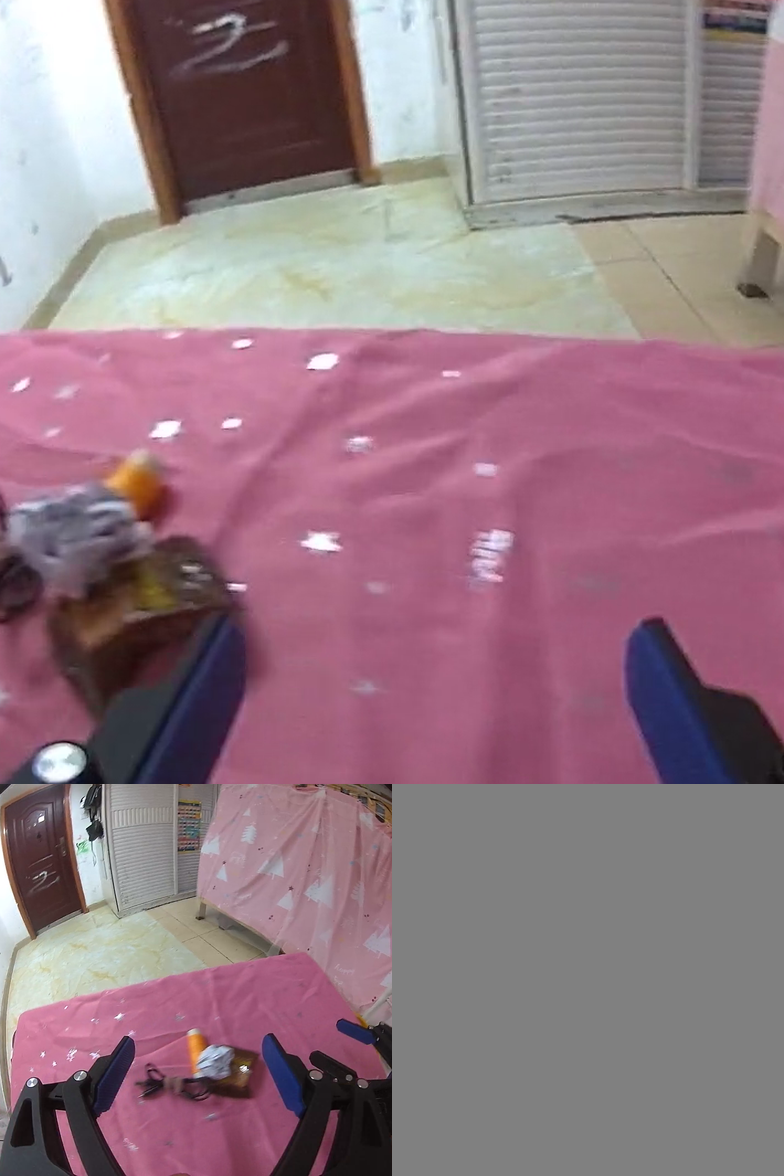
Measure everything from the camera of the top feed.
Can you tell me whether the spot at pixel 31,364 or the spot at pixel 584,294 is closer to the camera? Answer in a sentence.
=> Comparing the spot at pixel 31,364 and the spot at pixel 584,294, the smaller distance from the camera belongs to the spot at pixel 31,364.
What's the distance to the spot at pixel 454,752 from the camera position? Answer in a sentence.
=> Measured from the camera, the spot at pixel 454,752 is 14.8 centimetres away.
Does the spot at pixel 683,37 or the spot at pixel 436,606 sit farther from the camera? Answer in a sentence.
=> From the camera's viewpoint, the farther of the spot at pixel 683,37 and the spot at pixel 436,606 is the spot at pixel 683,37.
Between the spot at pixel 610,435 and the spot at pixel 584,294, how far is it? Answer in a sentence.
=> From the spot at pixel 584,294 to the spot at pixel 610,435 it is 163.3 centimetres.
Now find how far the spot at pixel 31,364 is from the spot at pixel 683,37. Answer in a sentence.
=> A straight line from the spot at pixel 683,37 to the spot at pixel 31,364 would be 211.7 centimetres long.
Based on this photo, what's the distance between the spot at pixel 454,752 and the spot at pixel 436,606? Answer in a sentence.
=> A string stretched from the spot at pixel 454,752 to the spot at pixel 436,606 would measure 4.6 centimetres.
